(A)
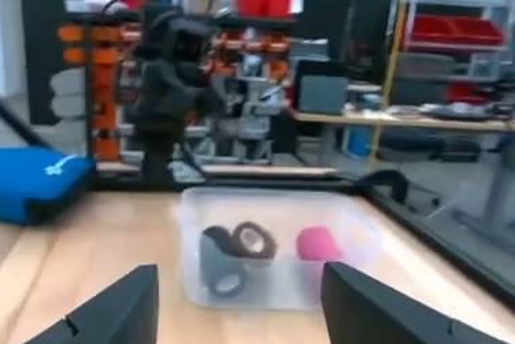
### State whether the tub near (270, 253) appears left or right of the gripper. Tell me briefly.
Easy: right.

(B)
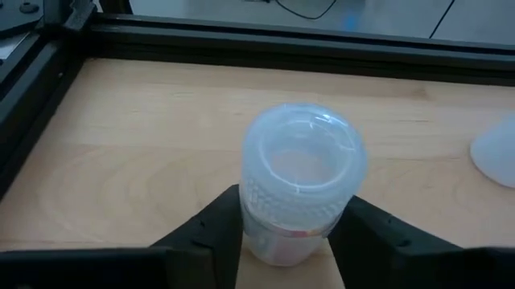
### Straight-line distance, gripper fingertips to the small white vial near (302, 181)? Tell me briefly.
It's 38 mm.

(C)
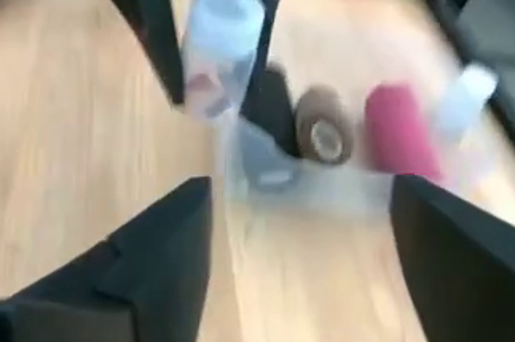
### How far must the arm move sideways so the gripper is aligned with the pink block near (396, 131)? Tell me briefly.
For the pink block near (396, 131): 101 mm to the right.

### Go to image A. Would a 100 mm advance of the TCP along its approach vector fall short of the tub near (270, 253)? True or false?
true

